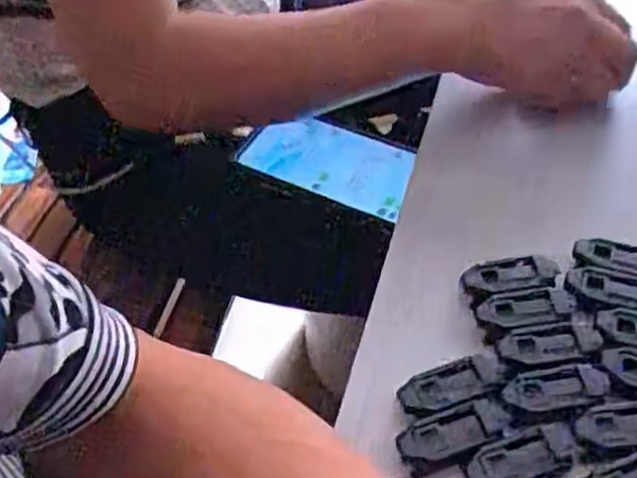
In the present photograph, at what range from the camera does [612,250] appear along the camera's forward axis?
1.304 feet

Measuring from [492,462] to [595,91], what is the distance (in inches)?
10.17

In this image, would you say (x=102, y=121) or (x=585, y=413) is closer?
(x=585, y=413)

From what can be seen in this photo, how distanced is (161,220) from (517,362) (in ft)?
1.361

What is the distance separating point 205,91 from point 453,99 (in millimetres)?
209

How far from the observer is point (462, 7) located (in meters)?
0.448

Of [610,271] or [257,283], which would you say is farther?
[257,283]

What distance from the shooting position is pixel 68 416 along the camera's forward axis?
0.260 m

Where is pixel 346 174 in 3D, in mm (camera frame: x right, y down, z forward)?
(22, -50, 582)

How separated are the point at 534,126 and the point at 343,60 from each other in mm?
138

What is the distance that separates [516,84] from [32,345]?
34.7 centimetres

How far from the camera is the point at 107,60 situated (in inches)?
23.67

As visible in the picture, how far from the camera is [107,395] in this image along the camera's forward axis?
0.268 meters

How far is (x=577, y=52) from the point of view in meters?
0.452

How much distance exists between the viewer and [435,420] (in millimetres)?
338

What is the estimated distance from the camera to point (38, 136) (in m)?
0.676

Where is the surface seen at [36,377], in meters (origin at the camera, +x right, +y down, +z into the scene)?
(-0.091, 0.045, 0.242)

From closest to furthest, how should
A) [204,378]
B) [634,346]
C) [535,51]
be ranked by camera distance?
[204,378] → [634,346] → [535,51]

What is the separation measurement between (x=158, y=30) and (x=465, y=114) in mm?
238

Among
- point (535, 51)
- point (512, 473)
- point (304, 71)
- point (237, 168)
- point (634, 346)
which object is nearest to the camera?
point (512, 473)

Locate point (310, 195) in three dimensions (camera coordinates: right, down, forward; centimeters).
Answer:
(-0.6, -3.4, 58.7)

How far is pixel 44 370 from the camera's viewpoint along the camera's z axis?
0.802 ft
